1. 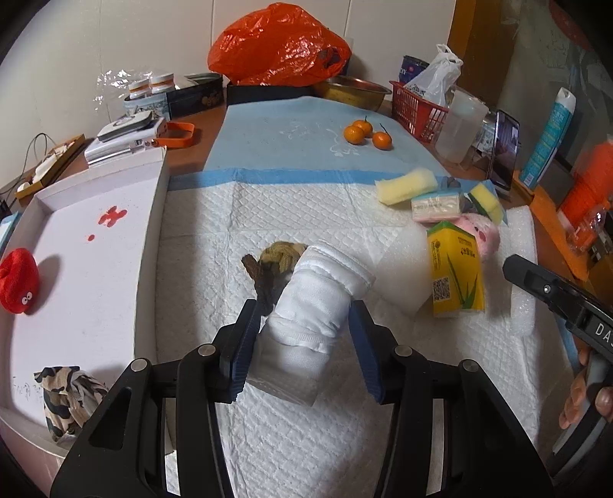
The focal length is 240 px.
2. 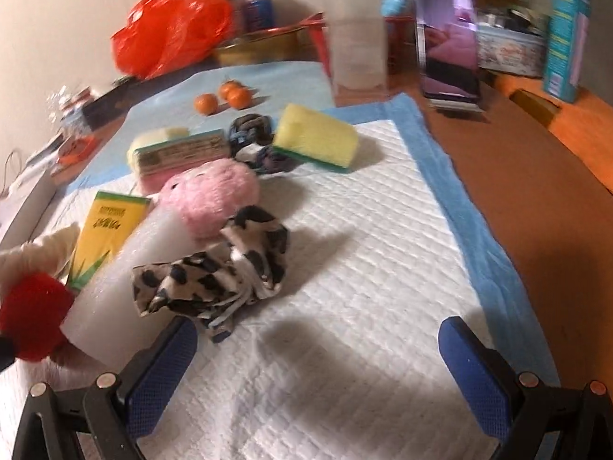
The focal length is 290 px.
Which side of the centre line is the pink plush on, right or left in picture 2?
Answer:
left
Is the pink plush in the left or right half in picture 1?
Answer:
right
